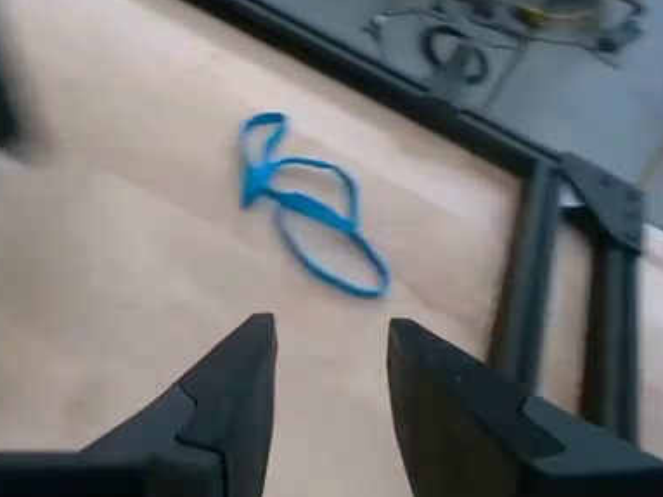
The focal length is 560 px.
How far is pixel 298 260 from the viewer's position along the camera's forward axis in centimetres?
29.3

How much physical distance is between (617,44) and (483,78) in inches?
38.18

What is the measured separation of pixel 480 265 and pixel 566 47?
2.486 m

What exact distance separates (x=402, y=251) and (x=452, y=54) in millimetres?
1946

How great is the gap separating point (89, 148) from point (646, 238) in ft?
1.112

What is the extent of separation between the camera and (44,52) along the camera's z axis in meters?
0.314

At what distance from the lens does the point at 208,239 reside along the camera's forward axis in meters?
0.282

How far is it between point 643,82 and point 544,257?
102.97 inches

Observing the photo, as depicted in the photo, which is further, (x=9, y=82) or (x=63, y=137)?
(x=63, y=137)

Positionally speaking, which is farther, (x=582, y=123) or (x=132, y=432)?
(x=582, y=123)

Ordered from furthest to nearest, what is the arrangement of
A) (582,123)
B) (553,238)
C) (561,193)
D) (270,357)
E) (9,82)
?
(582,123)
(561,193)
(553,238)
(9,82)
(270,357)

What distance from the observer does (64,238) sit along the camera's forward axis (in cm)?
25.5

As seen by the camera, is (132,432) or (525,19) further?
(525,19)

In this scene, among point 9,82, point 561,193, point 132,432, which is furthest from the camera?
point 561,193

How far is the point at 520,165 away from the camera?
385 millimetres

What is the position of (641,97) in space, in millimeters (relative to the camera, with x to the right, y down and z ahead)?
(1292, -633, 2443)

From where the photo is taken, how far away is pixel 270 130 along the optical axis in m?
0.341

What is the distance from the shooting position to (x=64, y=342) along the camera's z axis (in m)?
0.228

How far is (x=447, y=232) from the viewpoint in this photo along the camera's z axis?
34.0 cm

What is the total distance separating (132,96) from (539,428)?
0.309m

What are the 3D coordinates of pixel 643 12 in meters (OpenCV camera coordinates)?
(1.549, -1.177, 2.901)

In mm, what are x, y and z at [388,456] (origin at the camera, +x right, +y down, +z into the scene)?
(25, 91, 251)

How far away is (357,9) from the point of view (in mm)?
2050
